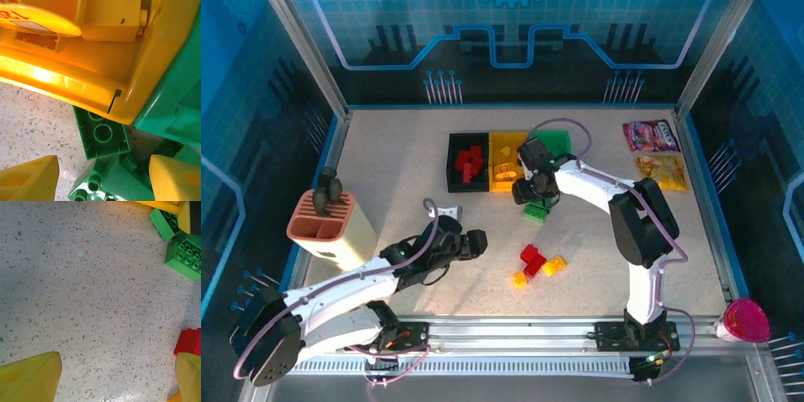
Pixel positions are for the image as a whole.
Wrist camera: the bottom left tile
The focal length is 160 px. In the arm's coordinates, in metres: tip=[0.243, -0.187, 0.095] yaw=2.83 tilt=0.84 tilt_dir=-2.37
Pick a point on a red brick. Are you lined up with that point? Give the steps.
Red brick: pixel (195, 342)
Where the gripper would land if it went straight down: (79, 352)
Offset right in the image ~ 0.137 m
Offset up in the image ~ 0.012 m
Image right, in the arm's axes = (cos(yaw), sin(yaw)) = (cos(2.83), sin(2.83)) = (-0.952, 0.307)
Image up, in the arm's axes = (-sin(yaw), cos(yaw)) = (-0.307, -0.952)
Move = offset right * image right + offset up * image up = 0.137 * (-0.952, 0.307) + 0.012 * (-0.307, -0.952) = (-0.134, 0.031) m
New position = tip + move = (0.243, -0.187) + (-0.134, 0.031) = (0.109, -0.156) m
Distance to move = sqrt((-0.134)**2 + 0.031**2) = 0.138 m
Lined up (within 0.02 m)? 0.138 >= 0.02, so no
